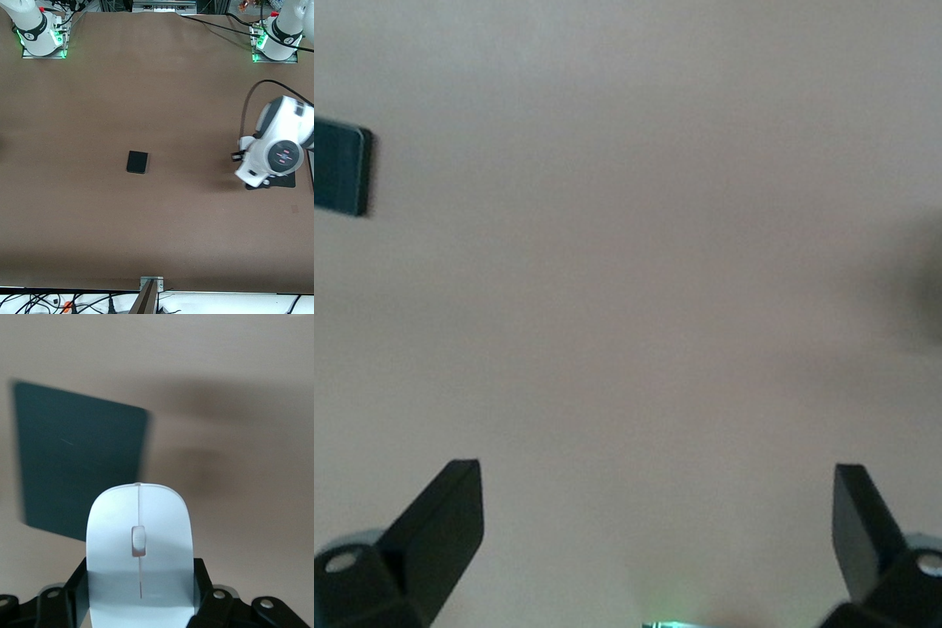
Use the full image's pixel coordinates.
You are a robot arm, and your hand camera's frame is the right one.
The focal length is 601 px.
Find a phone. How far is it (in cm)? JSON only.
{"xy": [327, 164], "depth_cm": 54.9}
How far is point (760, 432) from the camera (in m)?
0.610
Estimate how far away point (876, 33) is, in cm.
52.1
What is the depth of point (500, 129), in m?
0.551
